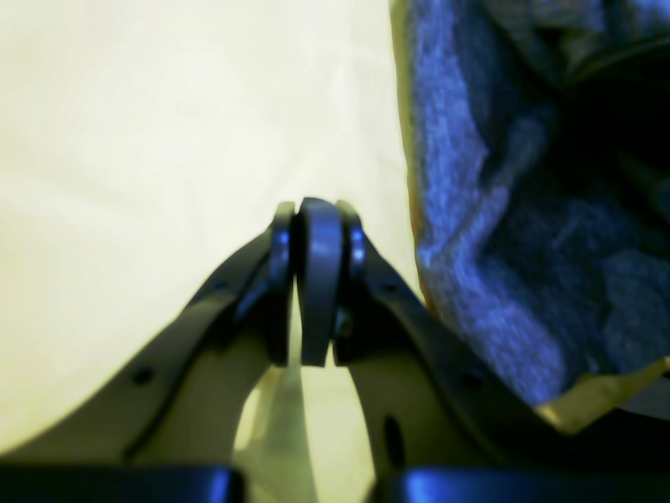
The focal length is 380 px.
[request] The T-shirt @ 511,265 closer than the point at 221,428?
[reply] nope
[request] Of the point at 622,259 and the point at 128,343, which is a longer way from the camera?
[reply] The point at 622,259 is deeper.
[request] camera distance: the point at 537,275 less than the point at 131,176?
[reply] nope
[request] How far is the point at 221,428 away from the T-shirt @ 511,265?
[reply] They're about 13.3 cm apart.
[request] what's the real distance the point at 131,176 to the point at 622,259
[reply] The distance is about 21.5 cm.
[request] In this picture, how far from the camera is the point at 460,91?
[reply] About 16.6 cm.
[request] I'd like to know the distance between the point at 537,275 and the point at 460,91.
[reply] Best guess: 8.6 cm.
